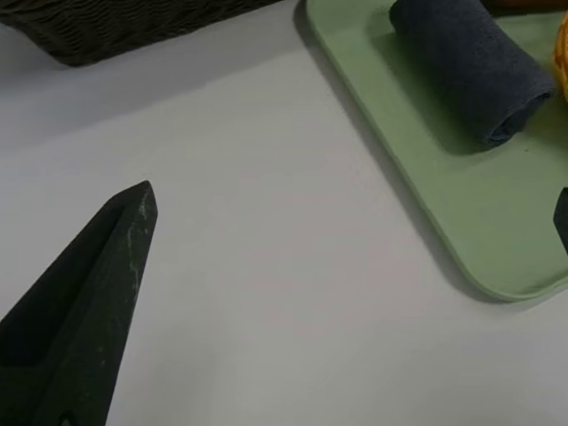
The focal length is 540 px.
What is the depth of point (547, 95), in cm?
32.6
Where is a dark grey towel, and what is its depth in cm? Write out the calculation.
Position in the image: (493, 83)
Opposite edges: (435, 86), (498, 27)
Span in the image = √((498 − 435)² + (86 − 27)²) = 86 px
Actual span ≈ 5.1 cm
Distance from the camera = focal length × actual span / span in the image = 540 × 5.1 / 86 = 32.0 cm
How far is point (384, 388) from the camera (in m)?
0.291
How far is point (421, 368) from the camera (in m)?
0.296
